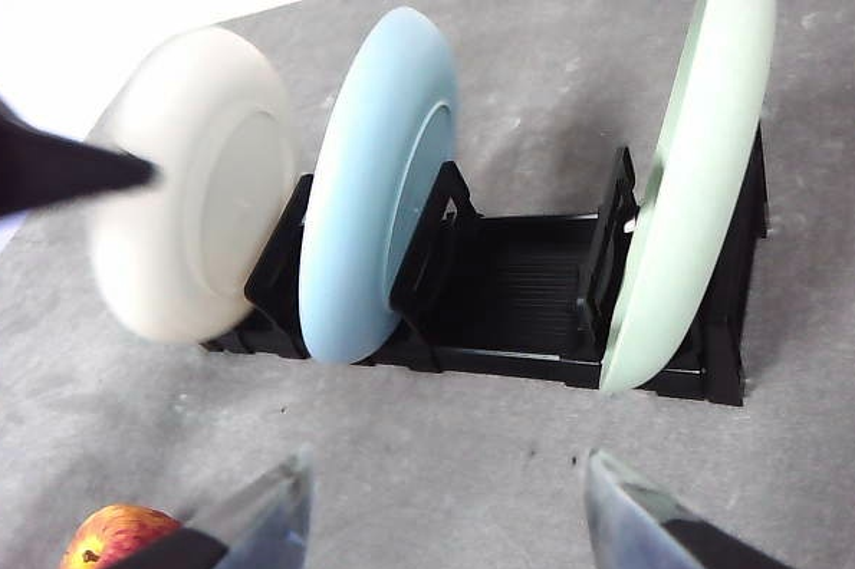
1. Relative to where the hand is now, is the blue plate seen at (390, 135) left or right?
I'm going with left.
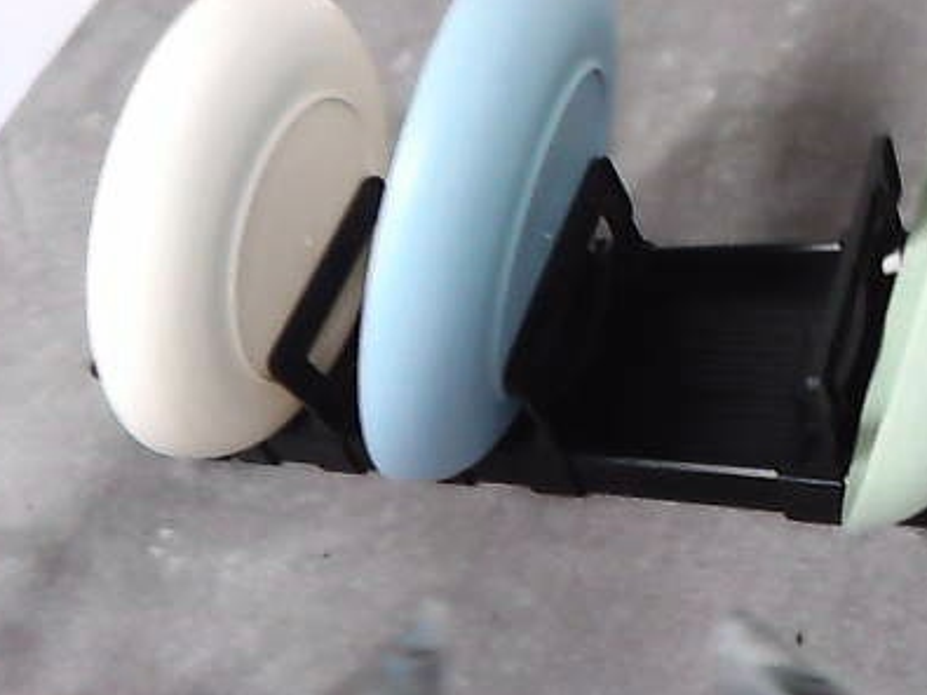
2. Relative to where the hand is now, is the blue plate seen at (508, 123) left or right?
I'm going with left.
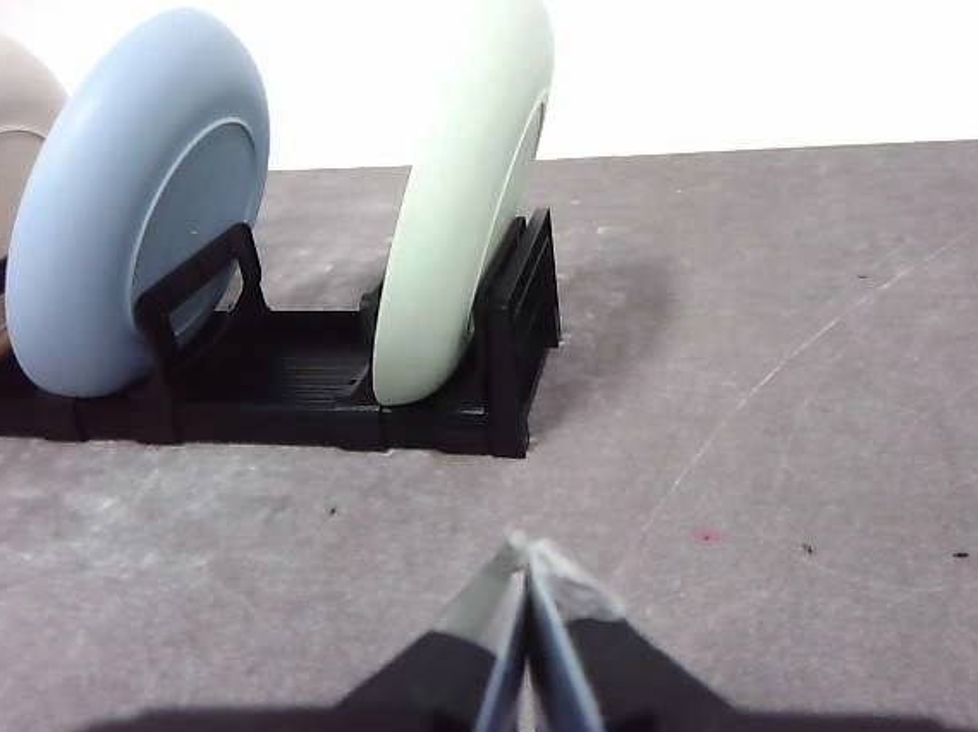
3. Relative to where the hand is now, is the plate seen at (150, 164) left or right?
I'm going with left.
